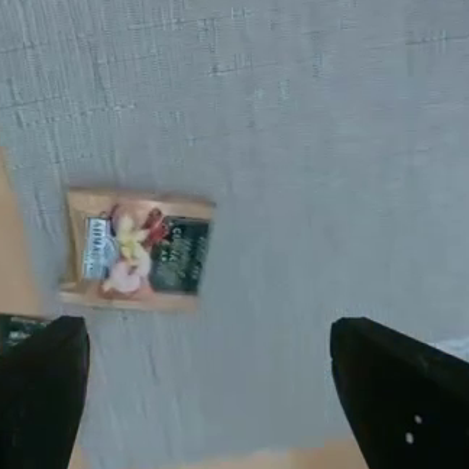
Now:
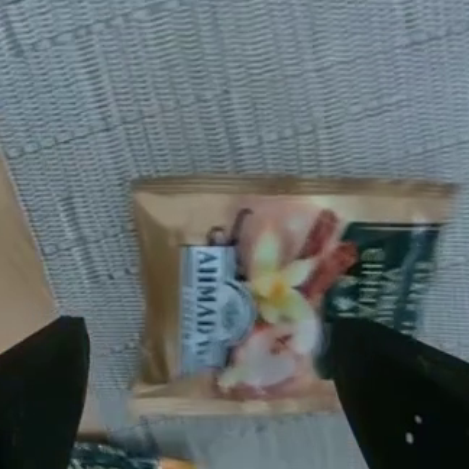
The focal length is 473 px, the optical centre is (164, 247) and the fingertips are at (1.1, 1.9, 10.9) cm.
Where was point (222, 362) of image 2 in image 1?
[103, 276]
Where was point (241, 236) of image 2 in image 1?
[114, 216]
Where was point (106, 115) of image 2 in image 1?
[57, 156]
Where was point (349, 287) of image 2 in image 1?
[166, 245]
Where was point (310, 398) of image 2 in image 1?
[148, 301]
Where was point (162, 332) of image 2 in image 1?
[75, 257]
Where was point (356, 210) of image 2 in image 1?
[170, 210]
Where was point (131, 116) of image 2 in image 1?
[68, 157]
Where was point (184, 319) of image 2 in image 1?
[86, 251]
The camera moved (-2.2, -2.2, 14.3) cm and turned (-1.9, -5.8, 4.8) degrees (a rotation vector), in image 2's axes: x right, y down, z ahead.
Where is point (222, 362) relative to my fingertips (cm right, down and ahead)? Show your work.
In image 1: (103, 276)
Lens distortion: small
Without the rotation = (103, 276) rotated by (1.9, 5.8, -4.8) degrees = (153, 263)
Disparity in y = 263 - 362 = -99 px
Pixels from centre = 263 - 247 = 16 px
Depth = (focal length * move down - pixels from centre * move ahead) / disparity = (473 * (-2.2) - 16 * 14.3) / (-99) = (-1040.6 - 228.8) / (-99) = -1269.4 / (-99) = 12.8 cm
Right of the camera = (x - centre x) * depth / focal length = (222 - 164) * 12.8 / 473 = 1.6 cm
Down from the camera = (y - centre y) * depth / focal length = (362 - 247) * 12.8 / 473 = 3.1 cm
From the fingertips = (right, down, depth) - fingertips = (1.6, 3.1, 12.8) - (1.1, 1.9, 10.9) = (0.5, 1.2, 1.9) cm
Between the fingers? no
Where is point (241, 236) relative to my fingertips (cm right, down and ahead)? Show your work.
In image 1: (114, 216)
Lens distortion: small
Without the rotation = (114, 216) rotated by (1.9, 5.8, -4.8) degrees = (159, 203)
Disparity in x = 159 - 241 = -82 px
Pixels from centre = 159 - 164 = -5 px
Depth = (focal length * move right - pixels from centre * move ahead) / disparity = (473 * (-2.2) - (-5) * 14.3) / (-82) = (-1040.6 - (-71.5)) / (-82) = -969.1 / (-82) = 11.8 cm
Right of the camera = (x - centre x) * depth / focal length = (241 - 164) * 11.8 / 473 = 1.9 cm
Down from the camera = (y - centre y) * depth / focal length = (236 - 247) * 11.8 / 473 = -0.3 cm
From the fingertips = (right, down, depth) - fingertips = (1.9, -0.3, 11.8) - (1.1, 1.9, 10.9) = (0.8, -2.2, 0.9) cm
Between the fingers? no
